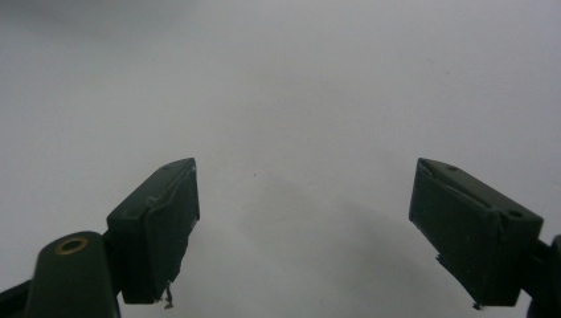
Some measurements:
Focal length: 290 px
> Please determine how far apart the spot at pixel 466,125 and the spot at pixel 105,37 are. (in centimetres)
22 centimetres
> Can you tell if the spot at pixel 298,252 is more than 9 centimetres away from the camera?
yes
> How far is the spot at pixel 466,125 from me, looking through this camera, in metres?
0.15 metres
